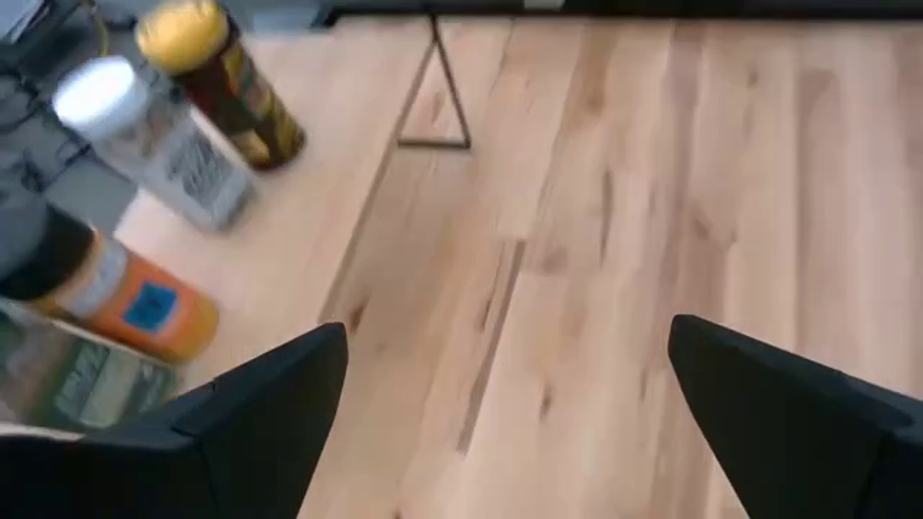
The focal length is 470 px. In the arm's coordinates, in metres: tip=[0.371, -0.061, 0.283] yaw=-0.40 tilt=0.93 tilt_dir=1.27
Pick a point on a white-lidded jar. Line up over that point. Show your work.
White-lidded jar: pixel (139, 129)
Where the gripper would land: (532, 494)
Error right in the picture ≈ -0.193 m
Error up in the picture ≈ 0.153 m
Picture right, in the arm's axes = (cos(yaw), sin(yaw)) = (cos(-0.40), sin(-0.40)) = (0.921, -0.389)
Picture up, in the arm's axes = (-sin(yaw), cos(yaw)) = (0.389, 0.921)
Move = error right * picture right + error up * picture up = -0.193 * (0.921, -0.389) + 0.153 * (0.389, 0.921) = (-0.118, 0.216) m
Goal = tip + move = (0.371, -0.061) + (-0.118, 0.216) = (0.253, 0.155) m
Length of the move = sqrt((-0.118)^2 + 0.216^2) = 0.246 m
Lined up to begin with (within 0.02 m)? 0.246 >= 0.02, so no
